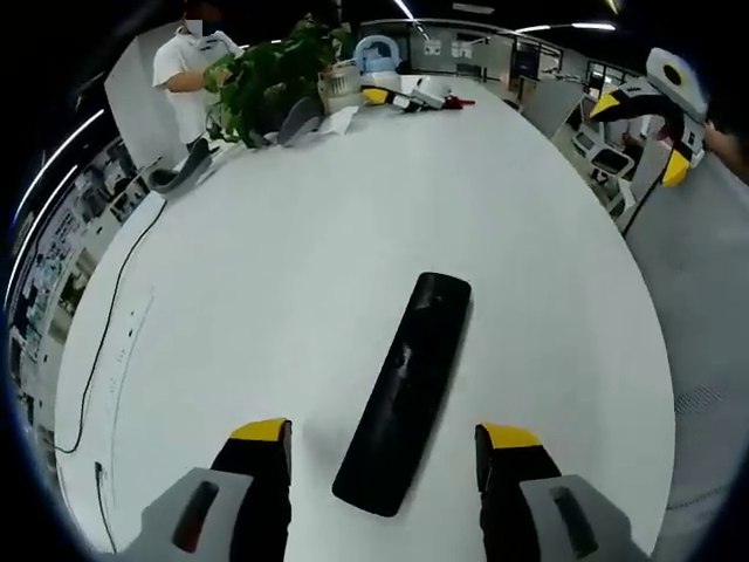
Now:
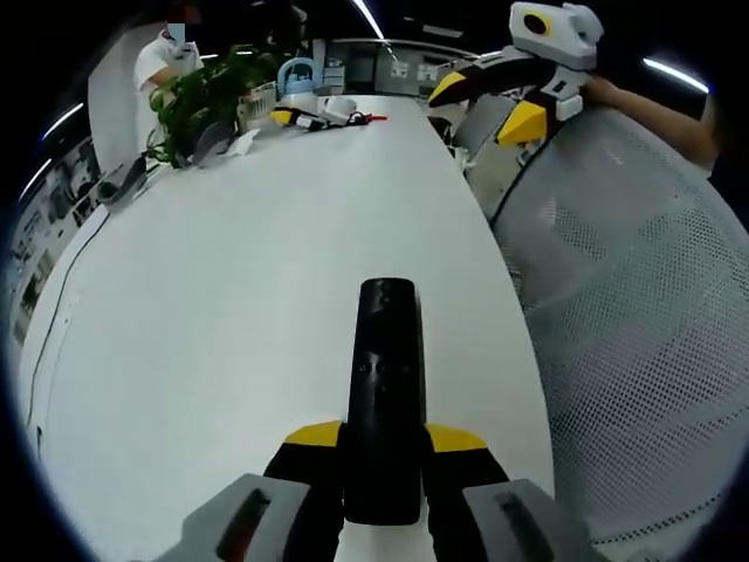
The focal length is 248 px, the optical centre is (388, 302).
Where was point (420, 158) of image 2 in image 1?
[540, 154]
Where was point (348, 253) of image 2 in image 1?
[549, 263]
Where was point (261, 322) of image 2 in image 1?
[504, 341]
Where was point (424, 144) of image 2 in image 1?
[530, 136]
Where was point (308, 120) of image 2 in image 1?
[405, 100]
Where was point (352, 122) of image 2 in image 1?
[447, 105]
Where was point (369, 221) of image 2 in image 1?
[547, 228]
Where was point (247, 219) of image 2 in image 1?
[414, 211]
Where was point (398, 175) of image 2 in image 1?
[536, 173]
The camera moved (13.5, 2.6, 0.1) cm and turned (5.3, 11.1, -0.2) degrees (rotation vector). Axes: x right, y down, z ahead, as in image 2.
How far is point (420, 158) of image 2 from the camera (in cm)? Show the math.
Match in image 1: (540, 154)
Lens distortion: too large to triangulate
Depth ≈ 36.1 cm
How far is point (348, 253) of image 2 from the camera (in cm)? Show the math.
Match in image 1: (549, 263)
Lens distortion: too large to triangulate
Depth ≈ 20.4 cm
